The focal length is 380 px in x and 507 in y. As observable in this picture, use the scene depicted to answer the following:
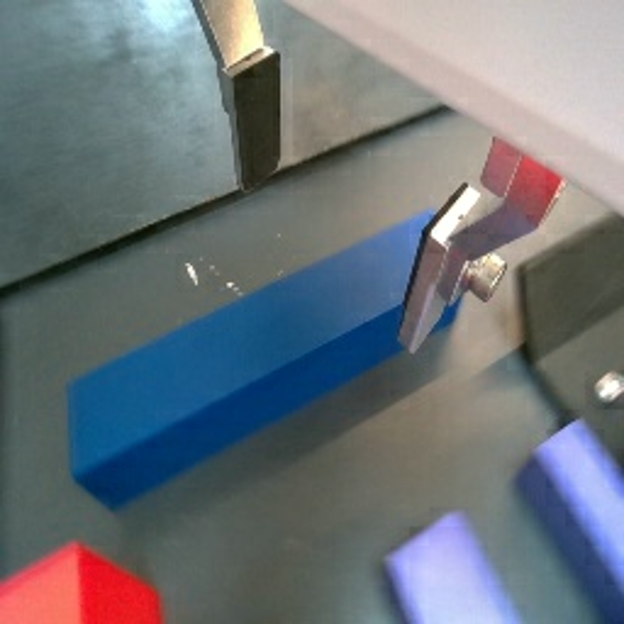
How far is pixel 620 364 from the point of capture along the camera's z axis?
20.0 cm

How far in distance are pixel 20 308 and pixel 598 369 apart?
345 millimetres

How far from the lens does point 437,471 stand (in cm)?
18.6

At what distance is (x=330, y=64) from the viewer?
28.7 centimetres

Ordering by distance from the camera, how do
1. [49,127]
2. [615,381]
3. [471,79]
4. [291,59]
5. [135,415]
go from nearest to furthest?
[471,79] → [135,415] → [615,381] → [49,127] → [291,59]

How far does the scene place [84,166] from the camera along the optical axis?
0.827 ft

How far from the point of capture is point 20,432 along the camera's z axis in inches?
8.12

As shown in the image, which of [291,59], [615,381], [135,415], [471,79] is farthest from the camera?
[291,59]

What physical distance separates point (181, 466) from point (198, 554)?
32 mm

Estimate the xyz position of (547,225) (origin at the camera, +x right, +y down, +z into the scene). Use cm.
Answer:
(16.4, -4.5, 25.6)

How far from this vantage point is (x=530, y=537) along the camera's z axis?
17.0 cm

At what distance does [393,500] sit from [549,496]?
65 millimetres

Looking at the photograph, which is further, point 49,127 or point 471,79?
point 49,127

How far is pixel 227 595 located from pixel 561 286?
202 mm

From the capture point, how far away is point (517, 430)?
19.3 cm

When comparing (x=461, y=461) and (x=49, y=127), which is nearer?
(x=461, y=461)

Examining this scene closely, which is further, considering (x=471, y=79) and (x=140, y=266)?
(x=140, y=266)

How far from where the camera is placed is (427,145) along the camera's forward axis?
0.304 meters

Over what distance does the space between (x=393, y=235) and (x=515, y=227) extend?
11.2cm

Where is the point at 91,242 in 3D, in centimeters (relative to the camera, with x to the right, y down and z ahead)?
(-14.5, -3.7, 25.8)

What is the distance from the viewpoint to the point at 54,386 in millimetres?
218

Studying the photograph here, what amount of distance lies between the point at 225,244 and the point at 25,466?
0.148 meters

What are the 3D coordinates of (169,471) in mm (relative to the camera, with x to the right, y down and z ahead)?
(-66, 58, 186)
